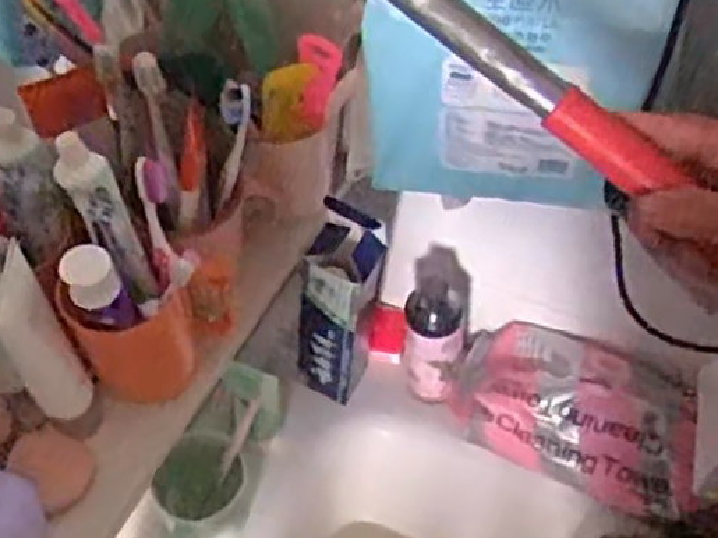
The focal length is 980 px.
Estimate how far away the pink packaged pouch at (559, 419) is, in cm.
89.6
